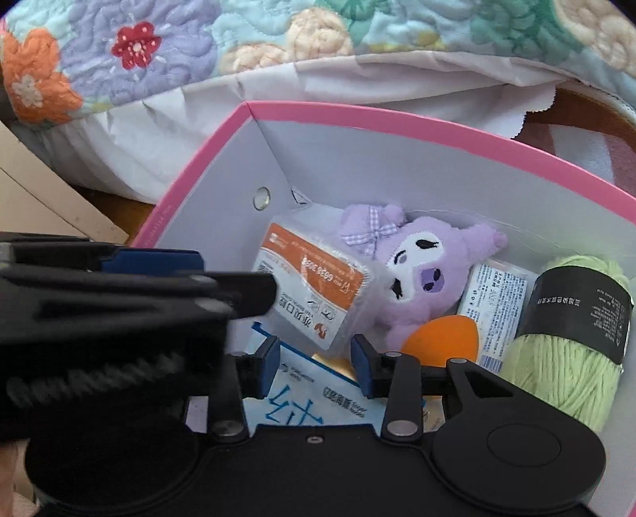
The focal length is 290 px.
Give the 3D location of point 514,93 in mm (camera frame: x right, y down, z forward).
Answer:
(130, -118, 131)

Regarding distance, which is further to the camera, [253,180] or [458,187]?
[253,180]

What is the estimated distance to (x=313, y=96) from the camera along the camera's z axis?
0.19 m

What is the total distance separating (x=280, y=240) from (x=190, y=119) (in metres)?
0.15

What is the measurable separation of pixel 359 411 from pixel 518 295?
0.394 feet

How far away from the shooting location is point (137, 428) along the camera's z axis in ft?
0.16

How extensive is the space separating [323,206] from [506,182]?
15.0cm

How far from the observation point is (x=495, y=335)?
14.9 cm

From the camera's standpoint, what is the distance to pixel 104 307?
4.9 centimetres

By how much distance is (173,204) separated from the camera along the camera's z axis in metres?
0.15

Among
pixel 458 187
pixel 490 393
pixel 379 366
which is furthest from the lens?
pixel 458 187

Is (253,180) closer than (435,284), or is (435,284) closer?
(435,284)

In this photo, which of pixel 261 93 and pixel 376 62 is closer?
pixel 376 62

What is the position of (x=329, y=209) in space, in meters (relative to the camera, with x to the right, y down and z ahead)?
(0.013, -0.054, 0.238)

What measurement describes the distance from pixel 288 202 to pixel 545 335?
208mm

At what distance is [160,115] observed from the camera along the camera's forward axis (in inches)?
8.35

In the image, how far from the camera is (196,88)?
0.19 m

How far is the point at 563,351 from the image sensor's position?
0.10 m

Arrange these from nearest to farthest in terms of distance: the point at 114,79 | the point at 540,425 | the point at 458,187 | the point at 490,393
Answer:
the point at 540,425
the point at 490,393
the point at 458,187
the point at 114,79

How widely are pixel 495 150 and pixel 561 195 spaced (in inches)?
1.66

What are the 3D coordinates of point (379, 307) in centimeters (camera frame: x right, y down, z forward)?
(3.5, 1.7, 15.9)

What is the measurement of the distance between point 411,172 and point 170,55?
205 millimetres

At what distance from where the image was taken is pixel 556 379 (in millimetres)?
97
